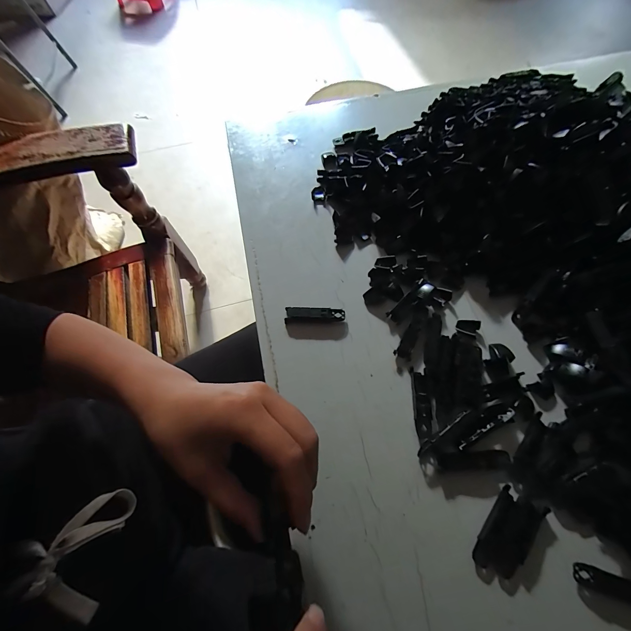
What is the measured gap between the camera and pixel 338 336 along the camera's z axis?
323 mm

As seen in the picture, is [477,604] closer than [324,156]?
Yes

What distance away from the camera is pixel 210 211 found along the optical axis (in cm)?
119.7

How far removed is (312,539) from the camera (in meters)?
0.252

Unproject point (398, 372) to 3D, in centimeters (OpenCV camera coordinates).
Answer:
(8.5, 5.8, 30.6)

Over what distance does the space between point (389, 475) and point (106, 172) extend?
0.650 m

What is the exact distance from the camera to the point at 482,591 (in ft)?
0.776

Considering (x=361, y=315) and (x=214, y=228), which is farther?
(x=214, y=228)

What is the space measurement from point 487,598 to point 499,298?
268 mm

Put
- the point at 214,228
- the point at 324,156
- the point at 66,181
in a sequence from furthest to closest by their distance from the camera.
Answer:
the point at 214,228
the point at 66,181
the point at 324,156

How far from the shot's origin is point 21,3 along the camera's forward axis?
1.523 metres

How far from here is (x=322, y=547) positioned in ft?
0.822

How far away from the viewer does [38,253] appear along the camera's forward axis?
74.5 cm

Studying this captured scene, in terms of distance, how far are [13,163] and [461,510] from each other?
77.3cm

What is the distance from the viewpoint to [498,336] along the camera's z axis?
0.319 metres

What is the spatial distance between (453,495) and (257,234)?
343 mm

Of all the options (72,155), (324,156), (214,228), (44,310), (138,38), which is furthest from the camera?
(138,38)

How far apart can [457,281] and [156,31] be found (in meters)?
2.644

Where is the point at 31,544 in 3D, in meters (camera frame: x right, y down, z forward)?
(-0.242, 0.196, 0.256)

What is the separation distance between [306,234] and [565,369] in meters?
0.307

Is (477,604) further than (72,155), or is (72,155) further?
(72,155)

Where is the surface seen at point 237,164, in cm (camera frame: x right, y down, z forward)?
(-11.5, -22.2, 44.2)

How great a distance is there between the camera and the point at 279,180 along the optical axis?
420 mm
